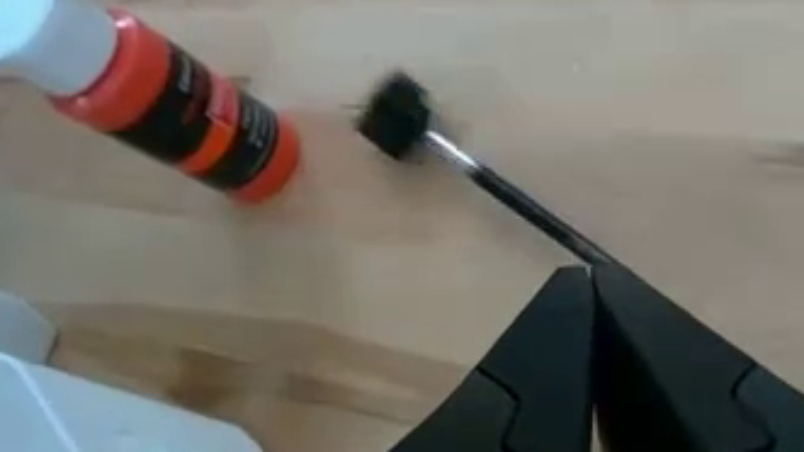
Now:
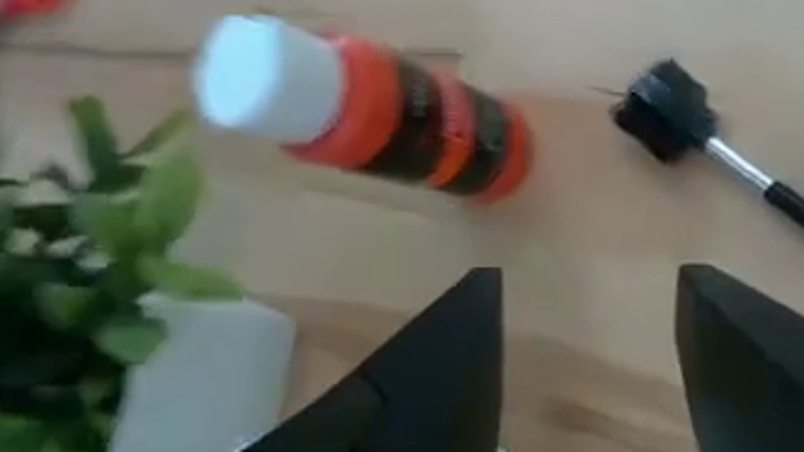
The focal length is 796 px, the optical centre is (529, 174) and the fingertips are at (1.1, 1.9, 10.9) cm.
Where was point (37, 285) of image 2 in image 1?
out of view
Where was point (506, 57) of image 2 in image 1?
[288, 81]
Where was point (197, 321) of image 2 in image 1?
out of view
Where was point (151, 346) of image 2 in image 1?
out of view
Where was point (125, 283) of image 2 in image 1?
out of view
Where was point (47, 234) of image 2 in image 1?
out of view
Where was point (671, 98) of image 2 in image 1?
[398, 100]
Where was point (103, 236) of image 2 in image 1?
out of view
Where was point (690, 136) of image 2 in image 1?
[412, 132]
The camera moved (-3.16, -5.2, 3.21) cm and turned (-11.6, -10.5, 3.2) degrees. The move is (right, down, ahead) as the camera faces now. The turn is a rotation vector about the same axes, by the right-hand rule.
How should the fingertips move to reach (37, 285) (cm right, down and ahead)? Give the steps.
Same point in image 1: out of view, so can't triangulate
Estimated depth ≈ 21.6 cm
Right of the camera ≈ -13.5 cm
Down from the camera ≈ 3.1 cm
Offset = (right, down, depth) - fingertips = (-13.5, 3.1, 21.6) - (1.1, 1.9, 10.9) = (-14.6, 1.2, 10.7) cm
If I closed now, would that point be between the fingertips? no
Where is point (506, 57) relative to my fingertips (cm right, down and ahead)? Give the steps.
Same point in image 1: (288, 81)
Lens distortion: small
Corrected for the turn = (288, 81) rotated by (11.6, 10.5, -3.2) degrees = (425, -72)
Disparity in y = -72 - 57 = -129 px
Pixels from centre = -72 - 174 = -246 px
Depth = (focal length * move down - pixels from centre * move ahead) / disparity = (796 * (-5.2) - (-246) * 3.21) / (-129) = (-4139.2 - (-789.66)) / (-129) = -3349.54 / (-129) = 26.0 cm
Right of the camera = (x - centre x) * depth / focal length = (506 - 529) * 26.0 / 796 = -0.8 cm
Down from the camera = (y - centre y) * depth / focal length = (57 - 174) * 26.0 / 796 = -3.8 cm
Offset = (right, down, depth) - fingertips = (-0.8, -3.8, 26.0) - (1.1, 1.9, 10.9) = (-1.9, -5.7, 15.1) cm
If I closed now, would that point be between the fingertips? no
